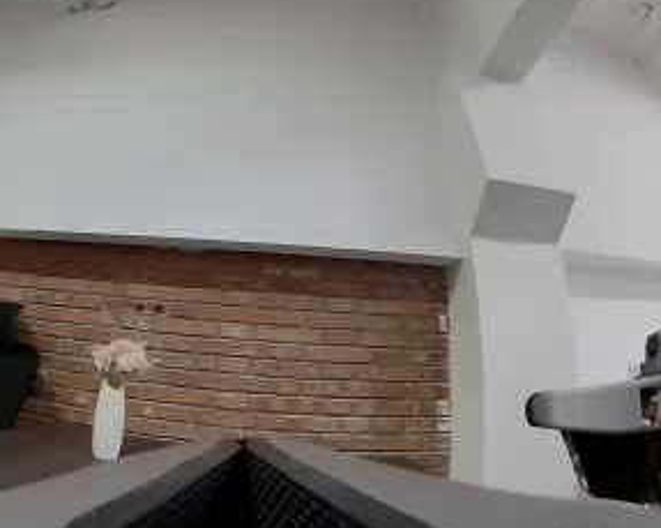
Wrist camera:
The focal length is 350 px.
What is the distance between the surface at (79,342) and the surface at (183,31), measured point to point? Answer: 148.1 centimetres
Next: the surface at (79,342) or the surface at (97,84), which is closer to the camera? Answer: the surface at (79,342)
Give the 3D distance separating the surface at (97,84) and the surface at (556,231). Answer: 197.0 centimetres
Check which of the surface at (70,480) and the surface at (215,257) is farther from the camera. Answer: the surface at (215,257)
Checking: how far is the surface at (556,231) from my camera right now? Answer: 126.9 centimetres
